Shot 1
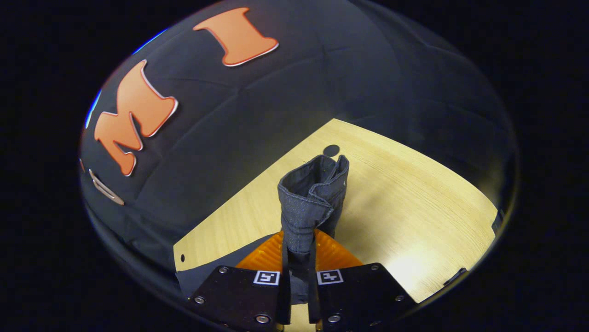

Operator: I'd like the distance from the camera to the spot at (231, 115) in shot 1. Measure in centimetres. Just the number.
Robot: 34.0
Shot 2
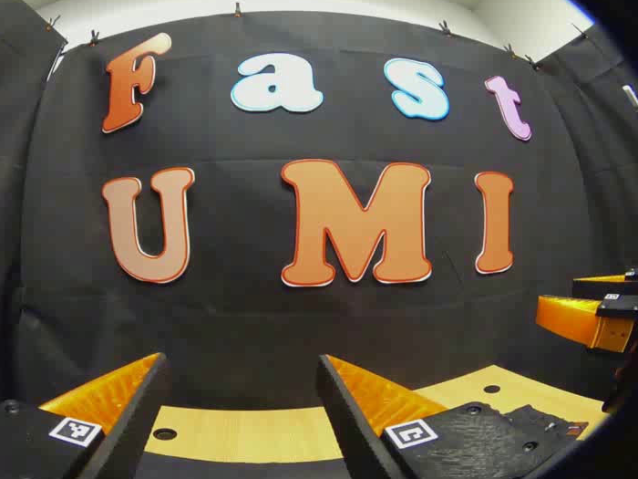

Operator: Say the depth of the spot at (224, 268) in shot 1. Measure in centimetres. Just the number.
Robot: 6.2
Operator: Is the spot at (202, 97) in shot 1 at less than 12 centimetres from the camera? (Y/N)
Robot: N.
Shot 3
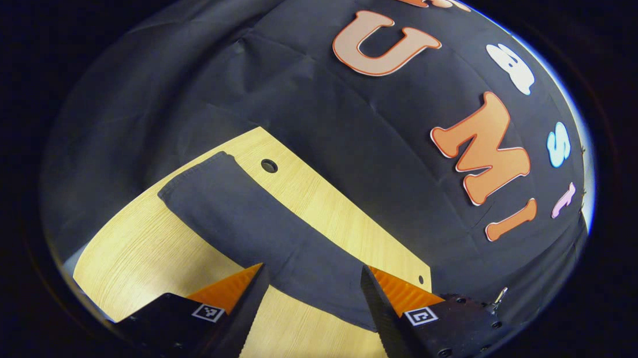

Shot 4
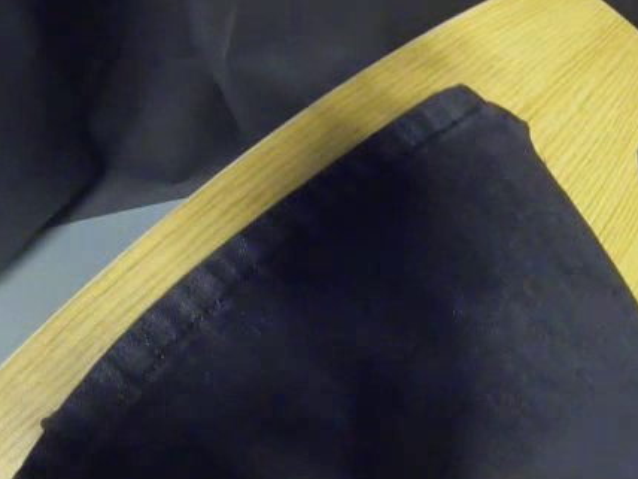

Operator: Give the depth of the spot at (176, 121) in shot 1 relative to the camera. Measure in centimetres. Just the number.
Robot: 26.3
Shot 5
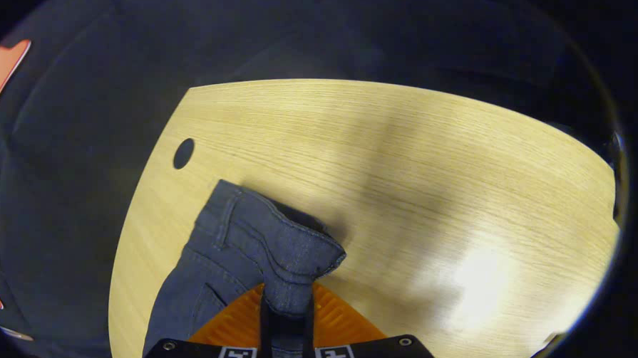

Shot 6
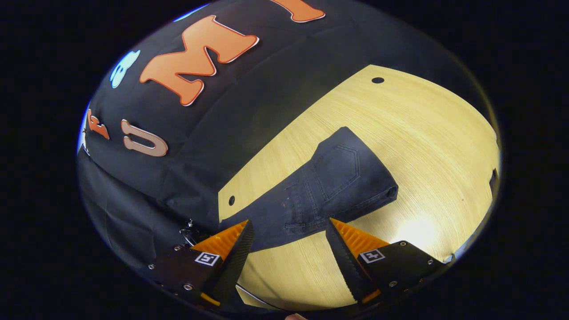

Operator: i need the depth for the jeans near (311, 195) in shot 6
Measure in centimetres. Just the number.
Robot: 31.8
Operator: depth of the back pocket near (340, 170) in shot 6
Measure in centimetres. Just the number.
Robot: 28.1
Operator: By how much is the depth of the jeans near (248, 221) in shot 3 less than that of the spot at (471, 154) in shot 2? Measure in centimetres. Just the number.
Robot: 41.1
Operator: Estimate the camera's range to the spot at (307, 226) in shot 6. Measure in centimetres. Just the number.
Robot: 28.6
